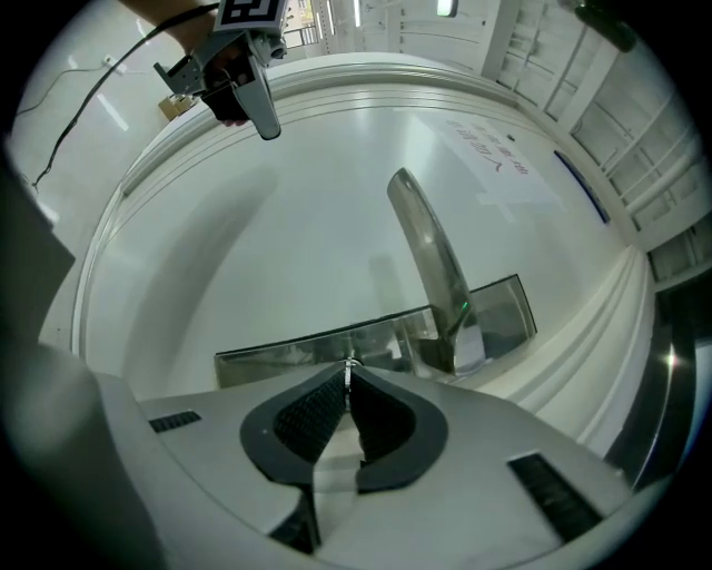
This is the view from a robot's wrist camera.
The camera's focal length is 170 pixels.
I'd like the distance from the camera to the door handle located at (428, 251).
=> 9.1 centimeters
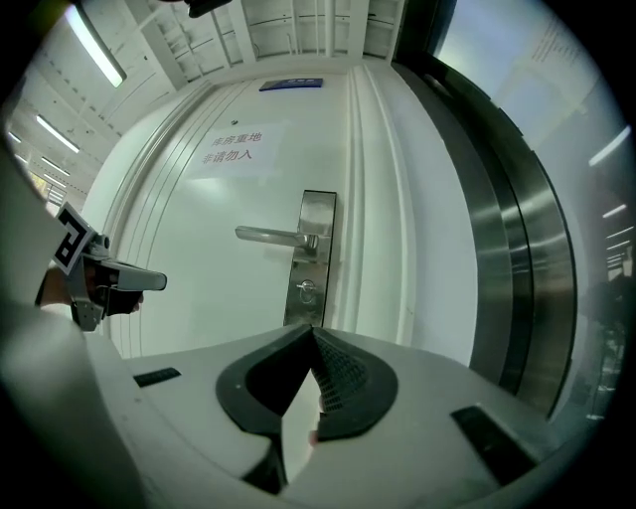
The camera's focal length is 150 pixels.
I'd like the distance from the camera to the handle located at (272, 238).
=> 22.0 centimeters
